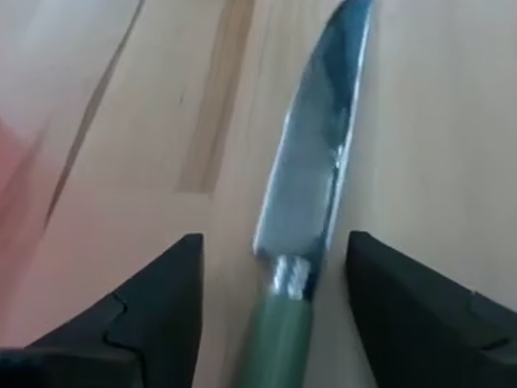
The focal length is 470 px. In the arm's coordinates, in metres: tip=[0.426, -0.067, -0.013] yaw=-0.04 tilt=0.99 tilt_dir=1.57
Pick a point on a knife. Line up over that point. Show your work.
Knife: at (315, 168)
Going straight down, the gripper lands at: (278, 253)
Gap right in the image ≈ 0.010 m
Gap up in the image ≈ 0.017 m
Image right, in the arm's axes = (cos(yaw), sin(yaw)) = (cos(-0.04), sin(-0.04)) = (0.999, -0.040)
Image up, in the arm's axes = (-sin(yaw), cos(yaw)) = (0.040, 0.999)
Move = gap right × image right + gap up × image up = 0.010 × (0.999, -0.040) + 0.017 × (0.040, 0.999) = (0.011, 0.017) m
New position = tip + move = (0.426, -0.067) + (0.011, 0.017) = (0.437, -0.050) m
Distance to move = √(0.011² + 0.017²) = 0.02025 m
Lined up before moving (within 0.02 m)? 0.02025 ≥ 0.02, so no
